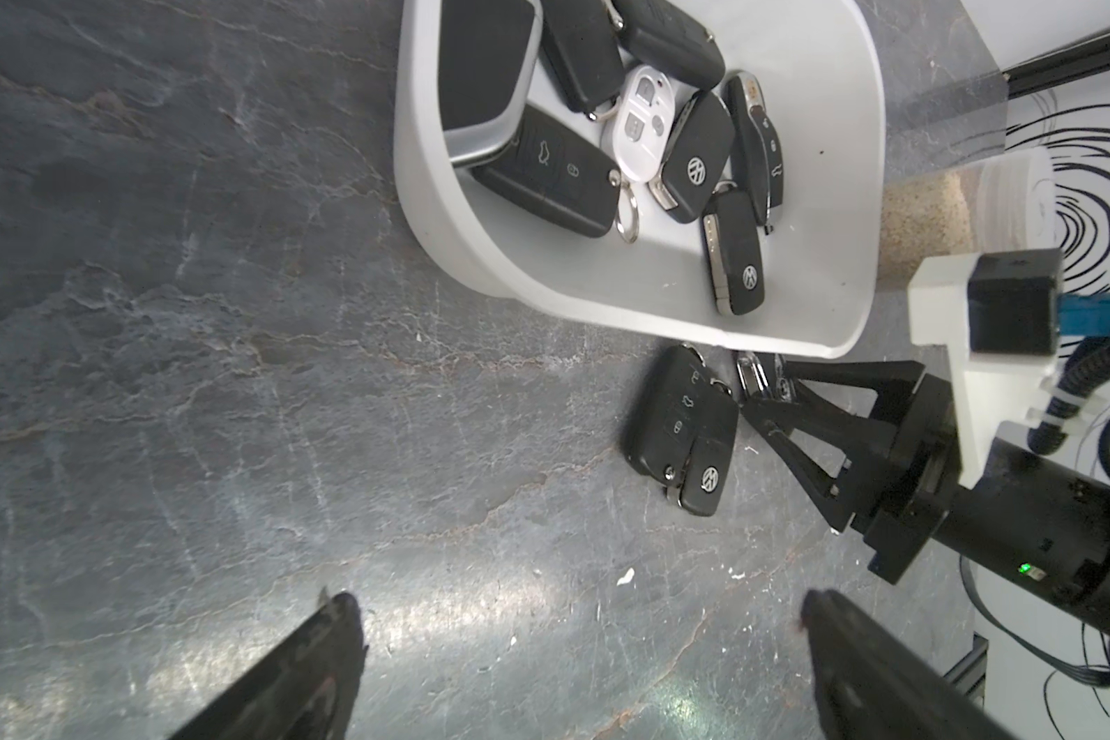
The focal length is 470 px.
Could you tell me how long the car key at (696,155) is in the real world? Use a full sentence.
Measured along its longest side, the car key at (696,155) is about 67 millimetres.

